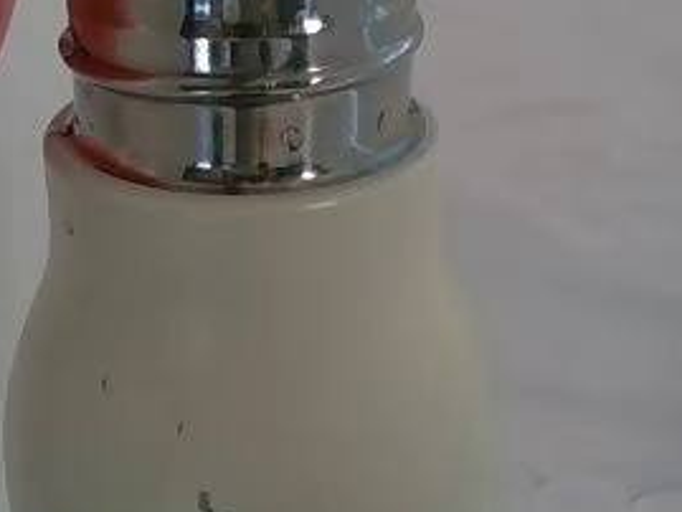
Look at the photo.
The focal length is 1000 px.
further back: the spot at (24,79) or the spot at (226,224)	The spot at (24,79).
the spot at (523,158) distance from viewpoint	45 cm.
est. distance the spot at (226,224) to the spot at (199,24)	2 cm.
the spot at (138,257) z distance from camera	11 cm.
